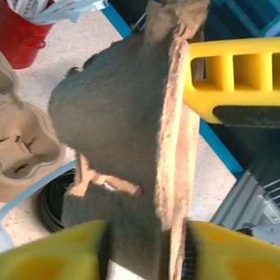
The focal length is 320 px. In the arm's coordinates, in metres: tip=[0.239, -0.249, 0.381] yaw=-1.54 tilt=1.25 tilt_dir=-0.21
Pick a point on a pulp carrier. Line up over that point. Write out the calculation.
Pulp carrier: at (127, 113)
Spot straight below the gripper: (143, 238)
Error right in the image ~ -0.022 m
Error up in the image ~ 0.020 m
Image right, in the arm's axes = (cos(yaw), sin(yaw)) = (cos(-1.54), sin(-1.54)) = (0.031, -1.000)
Image up, in the arm's axes = (-sin(yaw), cos(yaw)) = (1.000, 0.031)
Move = error right * image right + error up * image up = -0.022 * (0.031, -1.000) + 0.020 * (1.000, 0.031) = (0.019, 0.023) m
Target = tip + move = (0.239, -0.249) + (0.019, 0.023) = (0.258, -0.226) m
Distance to move = sqrt(0.019**2 + 0.023**2) = 0.030 m
Already lined up (within 0.02 m)? 0.030 >= 0.02, so no
